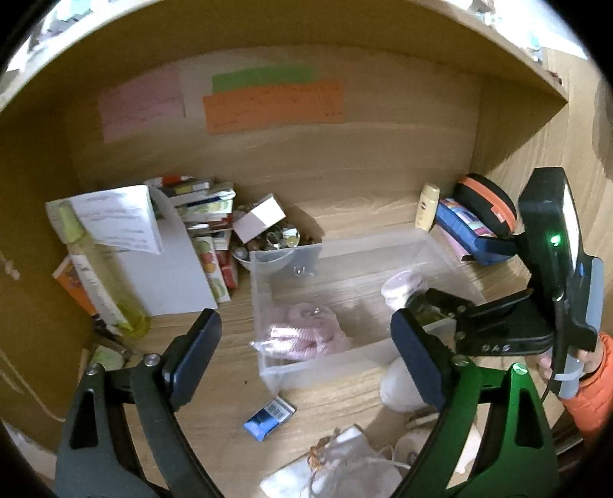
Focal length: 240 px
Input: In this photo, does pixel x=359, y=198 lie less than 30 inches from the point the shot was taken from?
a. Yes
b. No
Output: a
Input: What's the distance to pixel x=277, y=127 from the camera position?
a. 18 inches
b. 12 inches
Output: b
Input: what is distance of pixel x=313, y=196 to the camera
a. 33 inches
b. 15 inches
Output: b
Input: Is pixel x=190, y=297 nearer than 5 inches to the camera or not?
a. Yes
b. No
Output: b
